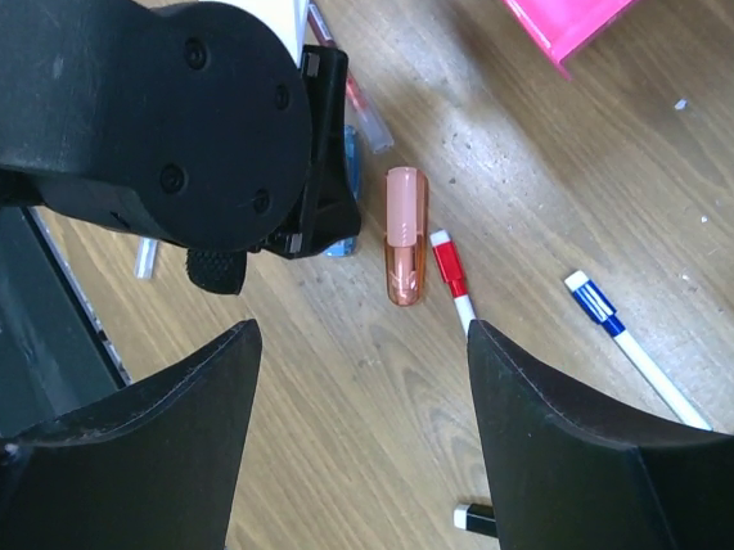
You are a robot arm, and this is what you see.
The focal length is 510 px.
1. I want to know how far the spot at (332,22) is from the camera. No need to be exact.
approximately 34 cm
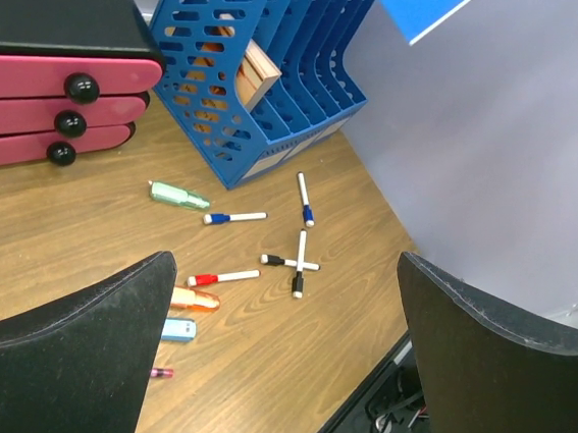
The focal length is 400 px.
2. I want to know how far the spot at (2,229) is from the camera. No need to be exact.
approximately 43 cm
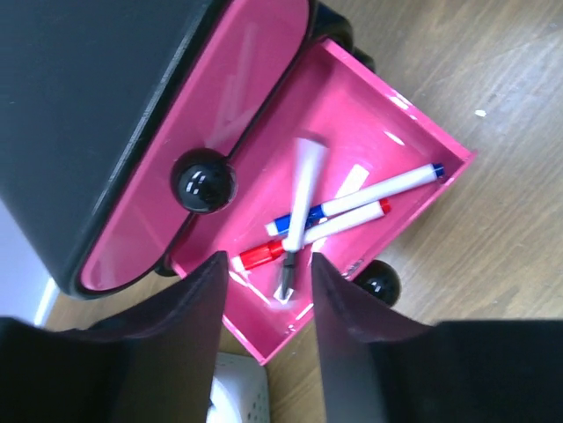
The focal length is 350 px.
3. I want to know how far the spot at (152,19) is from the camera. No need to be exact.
approximately 12 cm
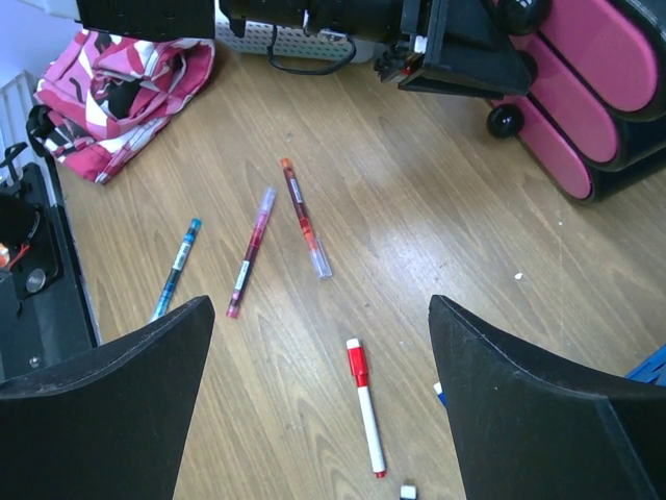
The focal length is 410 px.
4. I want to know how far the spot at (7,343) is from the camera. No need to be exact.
approximately 50 cm
